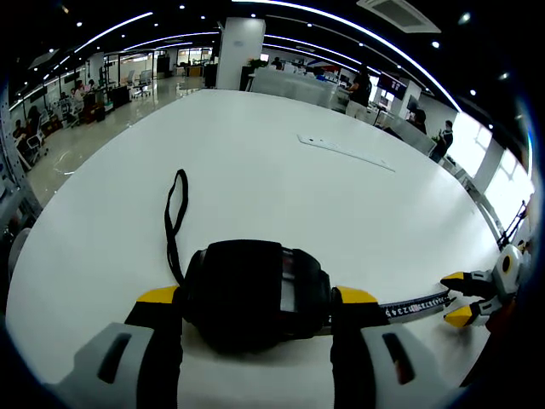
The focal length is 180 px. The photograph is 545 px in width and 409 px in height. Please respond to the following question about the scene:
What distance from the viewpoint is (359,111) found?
219.5cm

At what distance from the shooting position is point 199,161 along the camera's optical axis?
0.260 m

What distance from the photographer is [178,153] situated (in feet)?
0.881

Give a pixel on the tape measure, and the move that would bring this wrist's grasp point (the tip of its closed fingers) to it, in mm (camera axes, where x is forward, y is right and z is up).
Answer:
(243, 264), offset (-45, -12, 35)

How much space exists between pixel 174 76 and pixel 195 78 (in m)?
0.888

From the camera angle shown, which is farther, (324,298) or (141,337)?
(324,298)

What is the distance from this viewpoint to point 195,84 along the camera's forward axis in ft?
12.677

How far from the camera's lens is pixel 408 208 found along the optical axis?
0.280 meters

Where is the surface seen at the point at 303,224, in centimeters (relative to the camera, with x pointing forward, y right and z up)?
(20.4, 4.4, -2.0)

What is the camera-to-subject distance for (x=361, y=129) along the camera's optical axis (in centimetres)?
65.2

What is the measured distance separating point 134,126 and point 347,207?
1.705ft

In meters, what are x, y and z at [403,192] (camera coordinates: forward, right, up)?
(0.324, 0.318, 0.035)

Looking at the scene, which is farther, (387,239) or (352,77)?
(352,77)

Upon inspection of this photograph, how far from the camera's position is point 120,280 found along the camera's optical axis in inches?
4.52

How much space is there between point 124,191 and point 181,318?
20.0cm

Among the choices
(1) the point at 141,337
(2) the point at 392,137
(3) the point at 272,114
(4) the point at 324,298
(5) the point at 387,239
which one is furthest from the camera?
(2) the point at 392,137

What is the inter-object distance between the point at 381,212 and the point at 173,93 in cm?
491.8

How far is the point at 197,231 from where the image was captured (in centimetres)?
17.3
